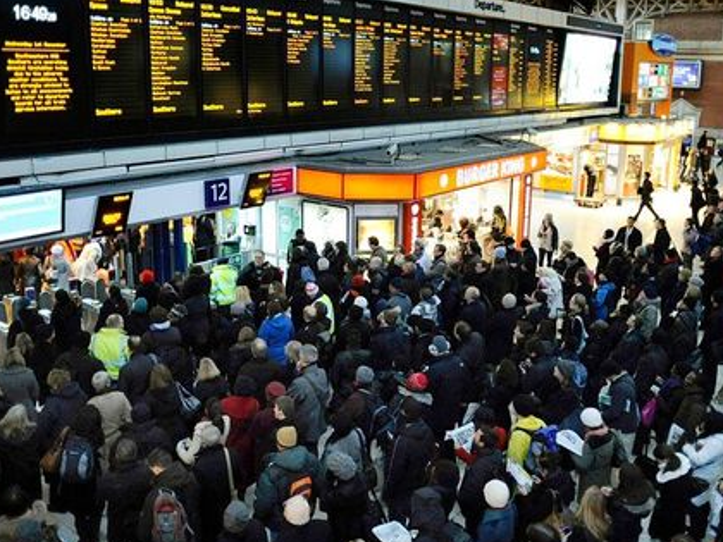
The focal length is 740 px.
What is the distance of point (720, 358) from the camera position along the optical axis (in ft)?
33.4

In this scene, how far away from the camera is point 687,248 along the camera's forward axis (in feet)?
48.6

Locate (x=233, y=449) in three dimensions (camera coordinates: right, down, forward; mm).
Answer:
(-1199, 1664, 6919)

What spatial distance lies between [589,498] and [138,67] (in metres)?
7.65

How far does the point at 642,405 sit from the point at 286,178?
709 cm

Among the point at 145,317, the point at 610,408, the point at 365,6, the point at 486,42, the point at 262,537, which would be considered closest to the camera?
the point at 262,537

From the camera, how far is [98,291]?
12.7m

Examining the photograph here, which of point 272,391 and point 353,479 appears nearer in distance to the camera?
point 353,479

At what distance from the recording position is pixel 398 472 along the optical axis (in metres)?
6.35

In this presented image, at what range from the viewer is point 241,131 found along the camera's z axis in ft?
37.3

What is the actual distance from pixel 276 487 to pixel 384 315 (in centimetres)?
335

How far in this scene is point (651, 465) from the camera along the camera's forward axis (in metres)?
7.27

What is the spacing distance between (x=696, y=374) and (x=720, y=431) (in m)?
0.77

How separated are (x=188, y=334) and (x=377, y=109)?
6.85 m

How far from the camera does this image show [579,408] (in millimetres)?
6996

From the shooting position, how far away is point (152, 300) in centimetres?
1014

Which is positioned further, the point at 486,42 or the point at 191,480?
the point at 486,42

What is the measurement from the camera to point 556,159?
80.7 ft

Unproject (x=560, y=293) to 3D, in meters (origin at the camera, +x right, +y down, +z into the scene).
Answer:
(3.08, 0.34, 11.52)

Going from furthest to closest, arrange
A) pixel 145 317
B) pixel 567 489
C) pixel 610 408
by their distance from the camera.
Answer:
pixel 145 317 → pixel 610 408 → pixel 567 489

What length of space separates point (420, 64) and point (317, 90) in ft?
11.5

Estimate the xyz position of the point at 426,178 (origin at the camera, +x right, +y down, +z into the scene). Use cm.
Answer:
(121, -175, 1380)

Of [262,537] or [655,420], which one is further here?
[655,420]
